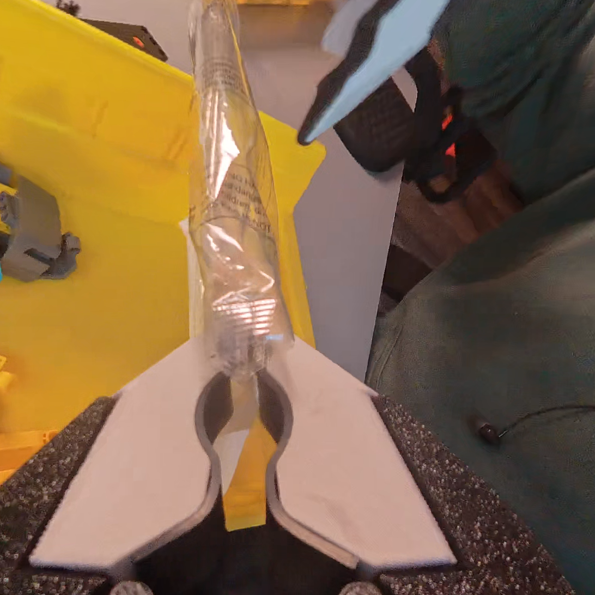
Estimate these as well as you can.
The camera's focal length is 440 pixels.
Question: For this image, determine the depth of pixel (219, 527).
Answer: Looks like 67 mm.

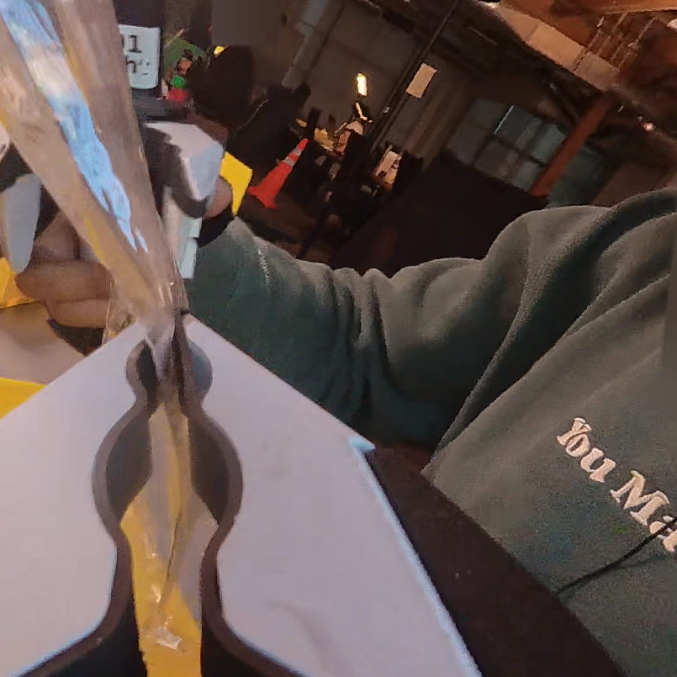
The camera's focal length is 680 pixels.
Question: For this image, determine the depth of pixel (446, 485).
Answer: Looks like 431 mm.

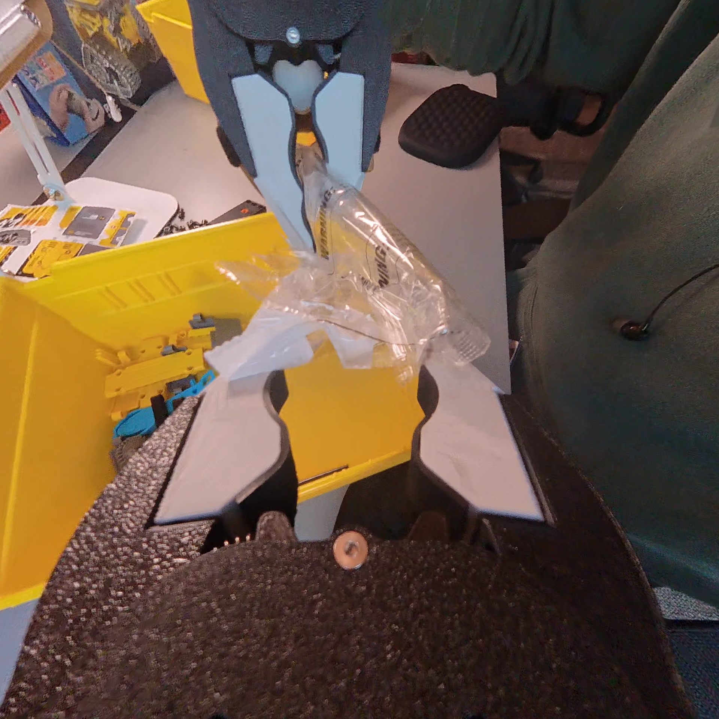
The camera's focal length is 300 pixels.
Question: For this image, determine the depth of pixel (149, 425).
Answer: Looks like 260 mm.

